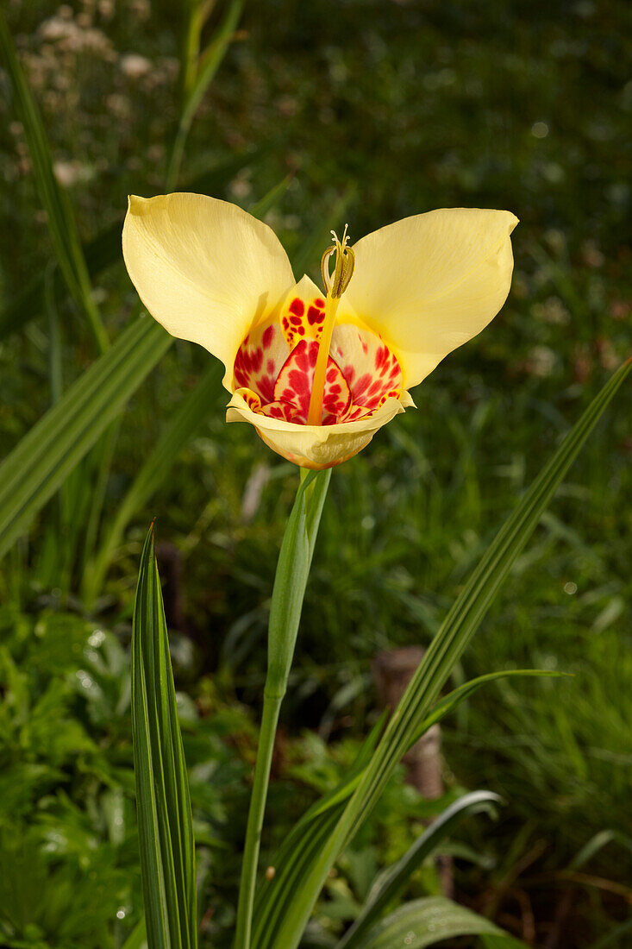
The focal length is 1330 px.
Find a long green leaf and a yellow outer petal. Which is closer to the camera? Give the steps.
Long green leaf: pixel (472, 688), depth ≈ 43.2 cm
Yellow outer petal: pixel (204, 268), depth ≈ 37.8 cm
Comparison: 37.8 < 43.2
Closer: yellow outer petal
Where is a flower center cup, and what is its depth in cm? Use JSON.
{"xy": [297, 359], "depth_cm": 42.4}
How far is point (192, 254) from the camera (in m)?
0.374
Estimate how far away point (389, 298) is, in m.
0.401
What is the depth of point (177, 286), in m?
0.373
